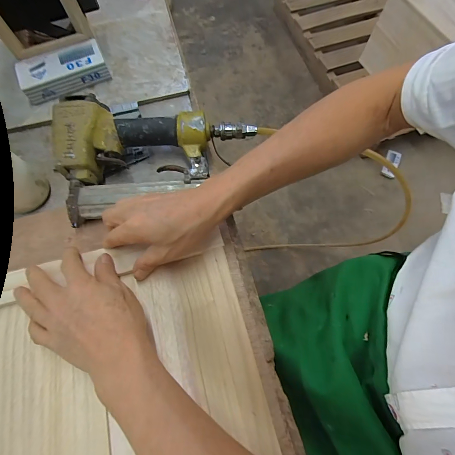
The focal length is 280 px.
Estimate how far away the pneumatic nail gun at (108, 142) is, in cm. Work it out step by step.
Opposite edges: (66, 198), (257, 131)
Physical size: about 26.2 cm
Size in pixels = sqrt((257 - 66)^2 + (198 - 131)^2) = 202 px
Depth = focal length * physical size / size in pixels = 280 * 26.2 / 202 = 36.3 cm
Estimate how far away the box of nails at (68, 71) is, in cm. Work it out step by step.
Opposite edges: (19, 86), (104, 59)
Physical size: about 13.7 cm
Size in pixels = sqrt((104 - 19)^2 + (86 - 59)^2) = 89 px
Depth = focal length * physical size / size in pixels = 280 * 13.7 / 89 = 43.1 cm
